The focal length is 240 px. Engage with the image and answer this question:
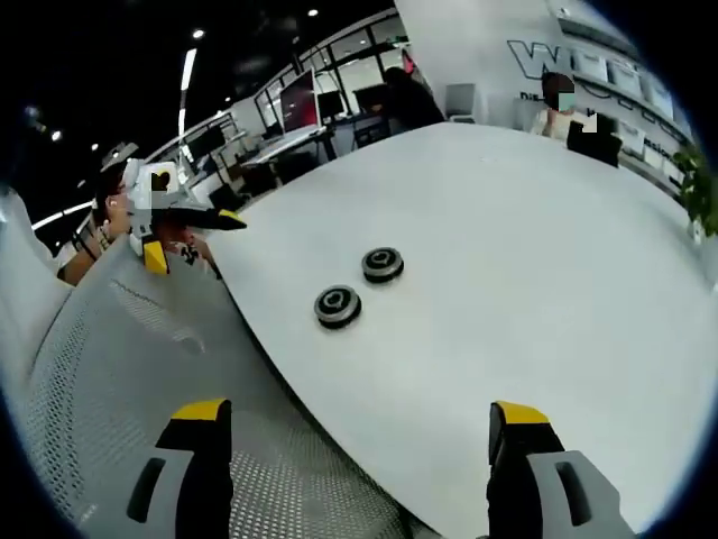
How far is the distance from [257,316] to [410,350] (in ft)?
0.58

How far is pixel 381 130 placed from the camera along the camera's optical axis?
1.96 m

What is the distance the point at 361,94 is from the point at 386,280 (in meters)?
3.62

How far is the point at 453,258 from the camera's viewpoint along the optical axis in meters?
0.25

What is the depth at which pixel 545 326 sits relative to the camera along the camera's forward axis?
16.0 cm

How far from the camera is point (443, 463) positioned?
0.12m

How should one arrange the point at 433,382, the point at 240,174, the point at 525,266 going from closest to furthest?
the point at 433,382 → the point at 525,266 → the point at 240,174

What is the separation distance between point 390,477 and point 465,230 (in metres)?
0.28

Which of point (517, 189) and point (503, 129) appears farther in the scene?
point (503, 129)

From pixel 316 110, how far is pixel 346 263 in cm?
64.2

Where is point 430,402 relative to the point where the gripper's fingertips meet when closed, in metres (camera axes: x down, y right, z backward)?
(0.022, 0.045, -0.024)

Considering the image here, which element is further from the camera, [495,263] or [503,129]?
[503,129]

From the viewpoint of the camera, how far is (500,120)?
1596 millimetres

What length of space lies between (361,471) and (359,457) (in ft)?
0.04

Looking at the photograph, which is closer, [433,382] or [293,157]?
[433,382]

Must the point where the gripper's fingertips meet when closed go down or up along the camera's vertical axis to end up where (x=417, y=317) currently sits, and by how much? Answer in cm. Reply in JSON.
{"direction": "up", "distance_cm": 3.3}

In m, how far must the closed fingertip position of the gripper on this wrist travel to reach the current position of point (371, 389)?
0.05

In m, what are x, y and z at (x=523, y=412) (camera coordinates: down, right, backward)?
(0.056, 0.071, -0.075)

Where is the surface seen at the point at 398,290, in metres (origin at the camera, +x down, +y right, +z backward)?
(0.005, 0.037, -0.233)

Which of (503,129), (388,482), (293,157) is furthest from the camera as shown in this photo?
(293,157)

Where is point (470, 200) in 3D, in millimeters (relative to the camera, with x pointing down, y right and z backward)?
(-134, 172, -330)

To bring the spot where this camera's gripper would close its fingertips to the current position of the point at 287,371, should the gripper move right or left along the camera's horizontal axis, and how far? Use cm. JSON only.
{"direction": "left", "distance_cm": 7.0}

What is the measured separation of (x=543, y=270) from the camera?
0.662 ft

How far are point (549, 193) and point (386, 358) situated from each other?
41.0cm

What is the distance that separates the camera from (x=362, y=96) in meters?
2.61

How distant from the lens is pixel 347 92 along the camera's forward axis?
9.886ft

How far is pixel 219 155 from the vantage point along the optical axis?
2976mm
